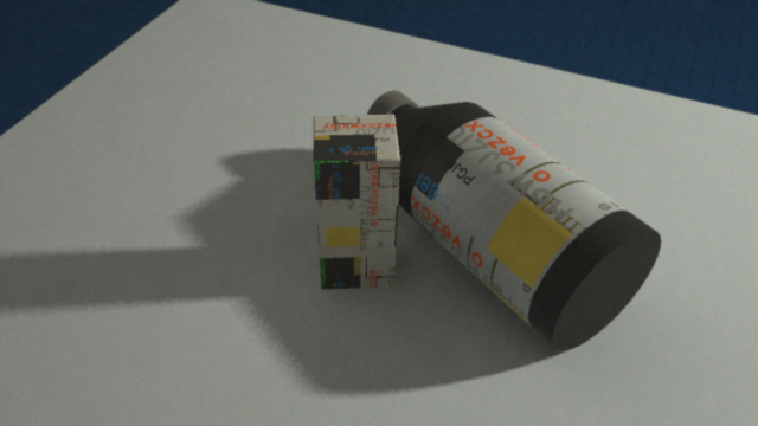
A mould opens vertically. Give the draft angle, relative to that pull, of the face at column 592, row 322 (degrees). ~0°
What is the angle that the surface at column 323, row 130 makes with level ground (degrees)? ~0°
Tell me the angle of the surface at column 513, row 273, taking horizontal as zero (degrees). ~76°
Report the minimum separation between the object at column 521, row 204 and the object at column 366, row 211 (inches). ~0.2 inches
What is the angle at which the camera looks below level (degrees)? ~44°
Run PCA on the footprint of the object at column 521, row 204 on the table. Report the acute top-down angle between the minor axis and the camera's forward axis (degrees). ~54°
